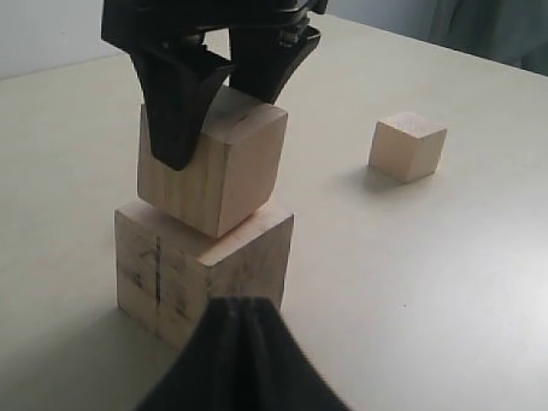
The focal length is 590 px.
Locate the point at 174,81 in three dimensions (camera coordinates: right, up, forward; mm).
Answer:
(-46, 57, 269)

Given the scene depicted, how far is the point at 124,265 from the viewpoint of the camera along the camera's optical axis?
0.375 metres

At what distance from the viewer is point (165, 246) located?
1.111 ft

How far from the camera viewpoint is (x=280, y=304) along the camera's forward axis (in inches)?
16.31

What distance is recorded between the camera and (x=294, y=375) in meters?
0.087

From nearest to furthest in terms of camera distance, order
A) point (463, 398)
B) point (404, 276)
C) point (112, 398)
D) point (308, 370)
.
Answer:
point (308, 370) < point (112, 398) < point (463, 398) < point (404, 276)

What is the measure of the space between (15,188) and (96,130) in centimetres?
13.0

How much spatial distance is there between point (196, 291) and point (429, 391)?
0.154m

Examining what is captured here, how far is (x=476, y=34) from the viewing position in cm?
180.2

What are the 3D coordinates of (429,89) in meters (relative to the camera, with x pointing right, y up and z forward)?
(0.207, 0.155, 0.804)

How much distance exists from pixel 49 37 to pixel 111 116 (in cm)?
17.0

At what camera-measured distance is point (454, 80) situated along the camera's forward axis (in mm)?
845

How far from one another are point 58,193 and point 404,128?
32.4cm

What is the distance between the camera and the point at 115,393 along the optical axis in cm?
34.3

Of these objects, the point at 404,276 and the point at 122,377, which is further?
the point at 404,276

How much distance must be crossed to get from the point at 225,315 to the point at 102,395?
26.6 centimetres

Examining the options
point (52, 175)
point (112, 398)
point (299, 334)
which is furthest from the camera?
point (52, 175)

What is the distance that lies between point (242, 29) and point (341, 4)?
35.97 inches

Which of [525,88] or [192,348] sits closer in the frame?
[192,348]

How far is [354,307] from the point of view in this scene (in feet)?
1.394

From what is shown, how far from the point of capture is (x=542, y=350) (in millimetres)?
410

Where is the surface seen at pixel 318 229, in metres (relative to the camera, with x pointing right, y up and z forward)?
(0.037, -0.020, 0.502)

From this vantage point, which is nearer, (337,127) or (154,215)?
(154,215)
